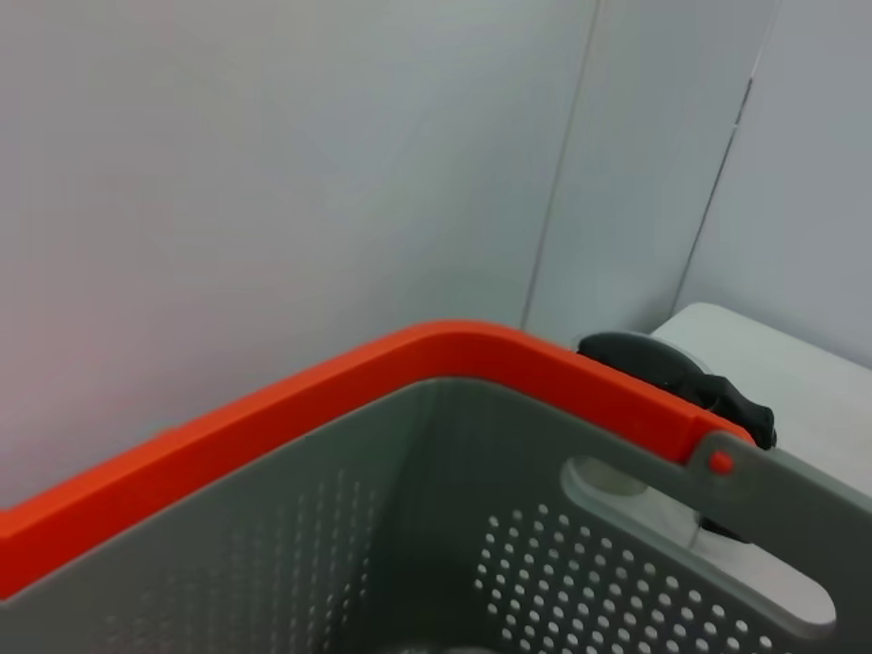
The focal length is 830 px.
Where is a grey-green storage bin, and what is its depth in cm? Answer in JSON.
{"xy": [383, 503], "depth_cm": 36.7}
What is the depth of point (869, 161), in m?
0.710
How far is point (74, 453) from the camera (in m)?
0.278
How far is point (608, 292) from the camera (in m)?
0.641
